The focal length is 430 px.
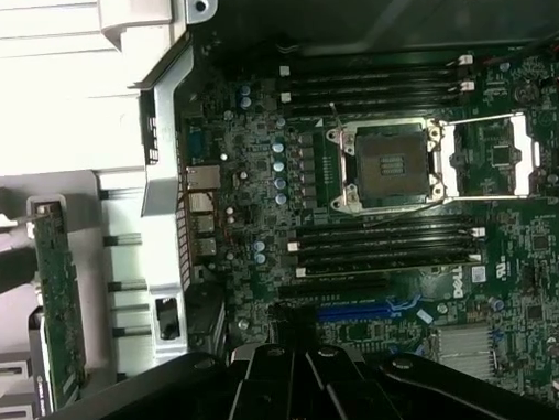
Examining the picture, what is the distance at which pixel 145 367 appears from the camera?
379 mm

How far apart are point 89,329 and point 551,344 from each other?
0.393m

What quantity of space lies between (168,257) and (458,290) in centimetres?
26.2

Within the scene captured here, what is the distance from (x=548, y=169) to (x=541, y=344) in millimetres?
148

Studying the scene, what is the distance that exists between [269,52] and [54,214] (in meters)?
0.201

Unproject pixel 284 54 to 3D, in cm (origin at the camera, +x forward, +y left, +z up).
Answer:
(33.6, -0.4, 12.2)

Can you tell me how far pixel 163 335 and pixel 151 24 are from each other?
145 millimetres

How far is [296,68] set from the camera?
0.340 m

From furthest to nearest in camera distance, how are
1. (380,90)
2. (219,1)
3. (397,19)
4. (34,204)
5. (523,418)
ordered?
1. (380,90)
2. (34,204)
3. (397,19)
4. (219,1)
5. (523,418)

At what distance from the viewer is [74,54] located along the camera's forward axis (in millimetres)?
358

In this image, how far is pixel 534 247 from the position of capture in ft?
1.201

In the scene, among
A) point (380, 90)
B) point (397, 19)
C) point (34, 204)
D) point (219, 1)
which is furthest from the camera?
point (380, 90)

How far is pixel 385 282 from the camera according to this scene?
0.358 meters

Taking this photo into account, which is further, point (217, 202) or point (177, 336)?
point (217, 202)

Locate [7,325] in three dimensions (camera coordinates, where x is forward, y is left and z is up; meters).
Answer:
(0.365, 0.233, -0.099)

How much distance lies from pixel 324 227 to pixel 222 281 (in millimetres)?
94

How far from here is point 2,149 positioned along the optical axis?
361 millimetres

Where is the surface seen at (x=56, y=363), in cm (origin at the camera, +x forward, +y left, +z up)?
(30.0, 15.6, -10.7)

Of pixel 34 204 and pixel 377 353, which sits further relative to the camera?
pixel 377 353

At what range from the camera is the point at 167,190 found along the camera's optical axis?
211mm

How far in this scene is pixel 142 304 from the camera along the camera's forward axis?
373 mm

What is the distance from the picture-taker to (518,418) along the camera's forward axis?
0.277ft

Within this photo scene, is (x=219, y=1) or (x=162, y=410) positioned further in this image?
(x=219, y=1)
